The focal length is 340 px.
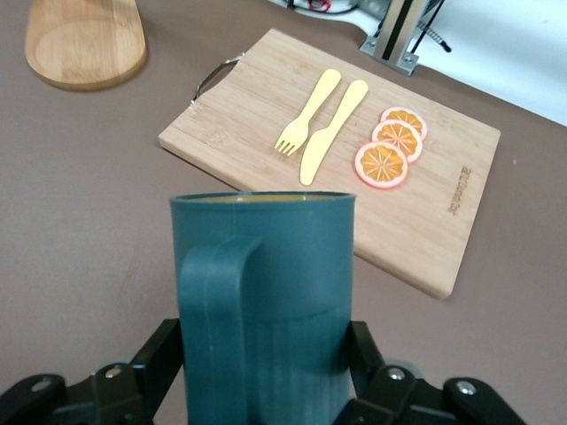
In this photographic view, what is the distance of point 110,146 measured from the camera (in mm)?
366

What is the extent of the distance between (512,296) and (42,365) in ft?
1.364

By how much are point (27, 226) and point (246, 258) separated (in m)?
0.305

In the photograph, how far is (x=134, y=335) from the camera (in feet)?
0.913

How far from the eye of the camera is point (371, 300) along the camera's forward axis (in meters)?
0.315

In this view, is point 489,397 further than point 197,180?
No

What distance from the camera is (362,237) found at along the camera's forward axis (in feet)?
1.083

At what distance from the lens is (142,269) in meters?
0.306

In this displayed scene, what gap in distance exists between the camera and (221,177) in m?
0.353

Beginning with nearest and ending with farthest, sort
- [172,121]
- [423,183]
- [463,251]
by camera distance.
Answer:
[463,251]
[423,183]
[172,121]

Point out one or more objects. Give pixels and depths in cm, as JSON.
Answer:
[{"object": "cup", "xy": [266, 266], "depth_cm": 11.6}]

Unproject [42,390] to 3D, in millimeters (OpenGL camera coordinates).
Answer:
(-71, -51, -100)

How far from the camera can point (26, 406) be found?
9.4 cm

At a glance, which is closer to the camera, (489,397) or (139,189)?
(489,397)

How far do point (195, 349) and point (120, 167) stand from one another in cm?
29.8

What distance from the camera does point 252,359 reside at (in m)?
0.121

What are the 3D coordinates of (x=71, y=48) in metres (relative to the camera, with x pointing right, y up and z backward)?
(-0.266, 0.208, -0.421)

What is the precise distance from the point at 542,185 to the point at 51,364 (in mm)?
530
